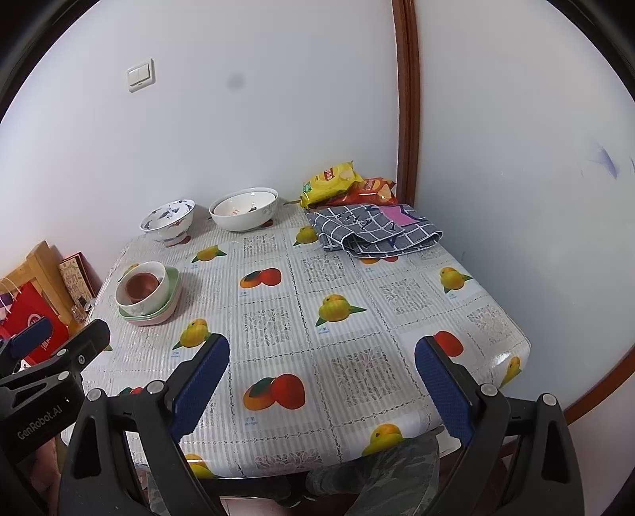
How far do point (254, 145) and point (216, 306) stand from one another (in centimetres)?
49.3

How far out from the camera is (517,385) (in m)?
0.399

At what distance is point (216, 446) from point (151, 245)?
62.3cm

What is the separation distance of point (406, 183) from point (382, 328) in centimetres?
61.6

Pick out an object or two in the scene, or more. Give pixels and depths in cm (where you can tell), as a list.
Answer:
- table [356,318]: 38.9 cm
- blue-patterned bowl [168,218]
- larger white bowl [245,212]
- folded grey checked cloth [373,231]: 54.2 cm

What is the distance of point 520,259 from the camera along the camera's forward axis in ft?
1.387

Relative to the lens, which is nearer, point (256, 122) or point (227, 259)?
point (227, 259)

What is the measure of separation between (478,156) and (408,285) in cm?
38.8

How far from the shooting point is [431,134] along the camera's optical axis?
61.8 centimetres

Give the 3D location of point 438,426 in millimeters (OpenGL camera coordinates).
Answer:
(158, -213, -258)

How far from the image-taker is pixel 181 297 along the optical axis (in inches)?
17.40

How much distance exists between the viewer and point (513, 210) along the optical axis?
41.5 cm

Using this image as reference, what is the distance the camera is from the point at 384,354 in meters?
0.333

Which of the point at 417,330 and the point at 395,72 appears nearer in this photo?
the point at 417,330

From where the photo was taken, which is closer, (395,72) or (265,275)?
(265,275)

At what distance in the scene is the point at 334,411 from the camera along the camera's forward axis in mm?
272

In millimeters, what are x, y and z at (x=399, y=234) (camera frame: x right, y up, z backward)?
(175, 82, -533)

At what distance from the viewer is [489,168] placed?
45.0 cm
